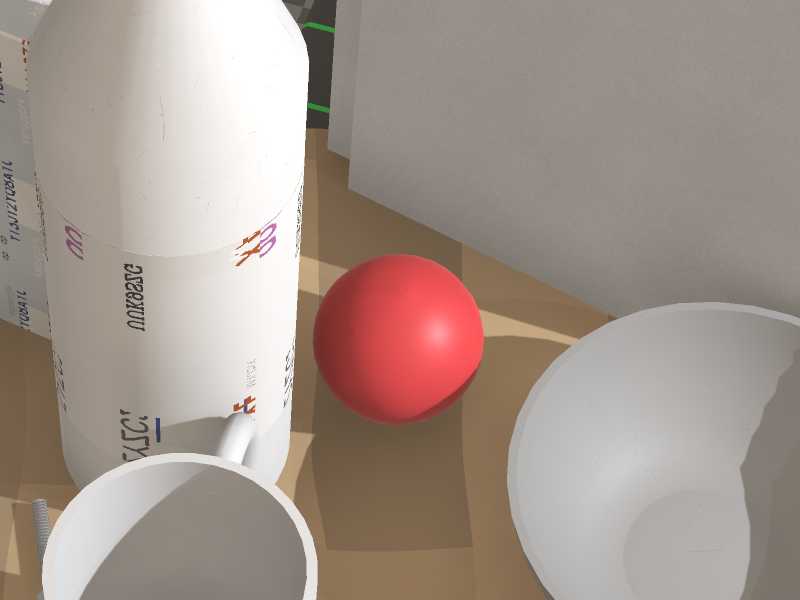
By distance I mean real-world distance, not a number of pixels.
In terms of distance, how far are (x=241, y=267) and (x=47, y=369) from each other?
0.163 metres

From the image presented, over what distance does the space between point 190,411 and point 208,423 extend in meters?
0.010

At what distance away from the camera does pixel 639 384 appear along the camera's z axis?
767mm

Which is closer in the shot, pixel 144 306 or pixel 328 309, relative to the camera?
pixel 144 306

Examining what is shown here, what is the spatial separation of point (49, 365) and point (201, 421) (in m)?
0.106

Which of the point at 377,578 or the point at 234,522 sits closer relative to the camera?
the point at 234,522

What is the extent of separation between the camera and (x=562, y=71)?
0.737 meters

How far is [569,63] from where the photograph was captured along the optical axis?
733 mm

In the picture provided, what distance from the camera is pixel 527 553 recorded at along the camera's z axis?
69.8 centimetres

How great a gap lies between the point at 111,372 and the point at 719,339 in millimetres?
207

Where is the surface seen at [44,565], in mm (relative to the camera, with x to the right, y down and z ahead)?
(-97, 73, 633)

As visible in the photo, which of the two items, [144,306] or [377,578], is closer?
[144,306]

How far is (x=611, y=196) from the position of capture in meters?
0.769

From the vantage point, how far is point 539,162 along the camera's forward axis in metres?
0.776

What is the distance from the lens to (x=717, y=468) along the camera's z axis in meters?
0.775

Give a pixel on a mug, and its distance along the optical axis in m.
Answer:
(184, 530), 0.687 m

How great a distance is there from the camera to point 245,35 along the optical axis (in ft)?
1.949

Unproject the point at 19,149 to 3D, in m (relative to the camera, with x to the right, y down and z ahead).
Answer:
(-0.117, -0.046, 0.714)
